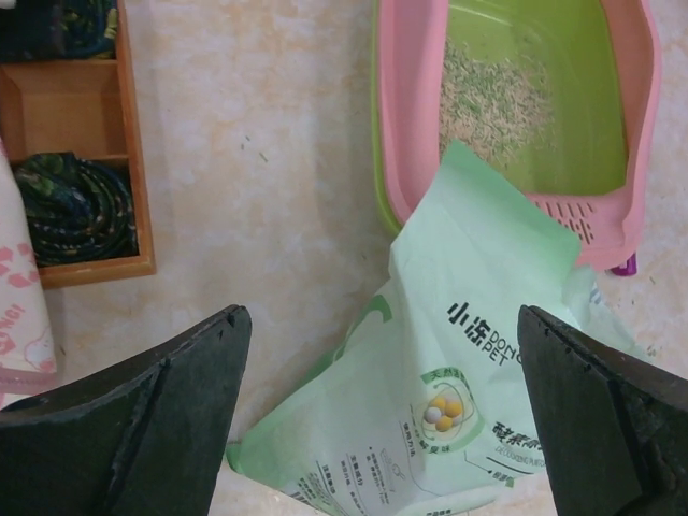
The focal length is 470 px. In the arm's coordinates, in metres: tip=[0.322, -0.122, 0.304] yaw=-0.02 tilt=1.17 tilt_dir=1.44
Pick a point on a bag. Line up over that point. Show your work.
Bag: at (399, 435)
Going straight down, the gripper lands at: (297, 366)
Error right in the picture: about 0.046 m
Error up in the picture: about -0.046 m
Picture right, in the arm's axes = (cos(yaw), sin(yaw)) = (cos(-0.02), sin(-0.02)) = (1.000, -0.020)
Picture up, in the arm's axes = (-sin(yaw), cos(yaw)) = (0.020, 1.000)
Move = error right * picture right + error up * picture up = 0.046 * (1.000, -0.020) + (-0.046) * (0.020, 1.000) = (0.045, -0.047) m
Target = tip + move = (0.322, -0.122) + (0.045, -0.047) = (0.367, -0.169) m
Distance to move = sqrt(0.045^2 + (-0.047)^2) = 0.065 m
Lined up before the move (within 0.02 m)? 0.065 >= 0.02, so no
